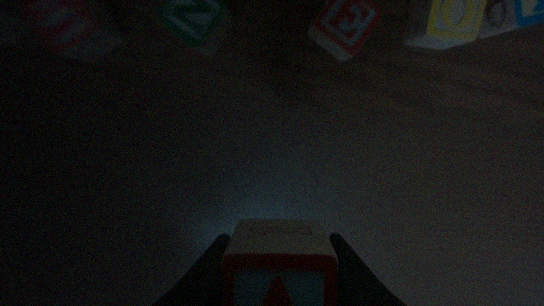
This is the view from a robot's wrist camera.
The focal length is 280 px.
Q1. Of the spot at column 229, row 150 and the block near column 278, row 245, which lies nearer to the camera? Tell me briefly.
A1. The block near column 278, row 245, it seems.

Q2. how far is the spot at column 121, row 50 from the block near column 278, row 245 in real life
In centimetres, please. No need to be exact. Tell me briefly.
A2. I'd say 18 centimetres.

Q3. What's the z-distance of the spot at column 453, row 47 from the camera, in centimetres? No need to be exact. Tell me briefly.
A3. Its depth is about 18 centimetres.

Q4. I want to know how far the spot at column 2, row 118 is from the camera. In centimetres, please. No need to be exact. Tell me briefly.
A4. It's about 19 centimetres away.

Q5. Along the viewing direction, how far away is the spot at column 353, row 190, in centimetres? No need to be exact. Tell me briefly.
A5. I'd estimate 20 centimetres.

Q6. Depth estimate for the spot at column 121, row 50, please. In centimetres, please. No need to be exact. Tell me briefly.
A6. Looks like 18 centimetres.

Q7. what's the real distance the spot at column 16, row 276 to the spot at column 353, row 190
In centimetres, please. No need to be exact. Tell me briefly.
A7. I get 27 centimetres.

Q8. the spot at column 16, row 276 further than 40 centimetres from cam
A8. no

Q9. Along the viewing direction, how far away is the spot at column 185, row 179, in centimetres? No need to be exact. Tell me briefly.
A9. Somewhere near 20 centimetres.

